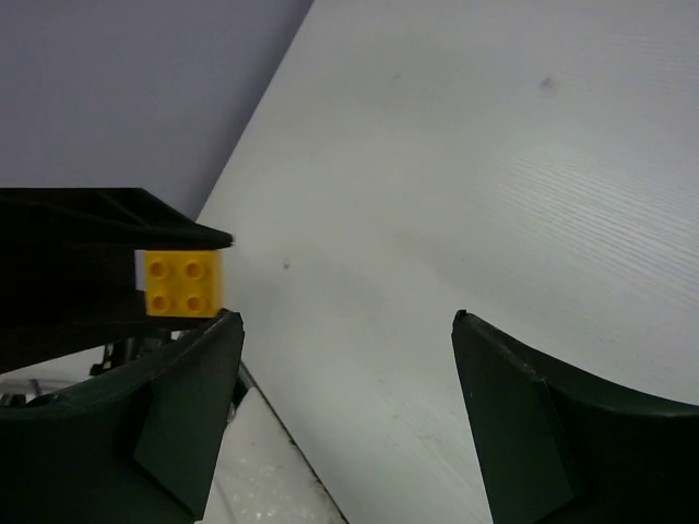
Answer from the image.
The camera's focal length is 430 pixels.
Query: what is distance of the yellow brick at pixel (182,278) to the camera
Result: Close to 19.7 cm.
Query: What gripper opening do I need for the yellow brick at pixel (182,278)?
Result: I'd estimate 3.4 cm.
